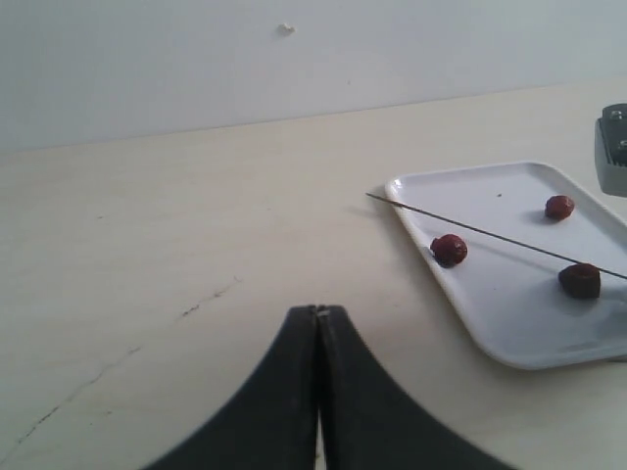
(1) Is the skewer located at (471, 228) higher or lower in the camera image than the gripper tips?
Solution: higher
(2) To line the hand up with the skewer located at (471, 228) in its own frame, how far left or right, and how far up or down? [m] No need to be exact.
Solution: 0.15 metres right, 0.10 metres down
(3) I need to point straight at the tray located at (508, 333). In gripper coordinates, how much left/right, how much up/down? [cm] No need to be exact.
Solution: 14 centimetres right, 13 centimetres down
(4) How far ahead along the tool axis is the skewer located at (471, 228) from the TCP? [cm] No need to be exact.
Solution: 32 centimetres
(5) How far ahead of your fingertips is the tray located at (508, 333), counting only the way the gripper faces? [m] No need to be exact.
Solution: 0.20 metres
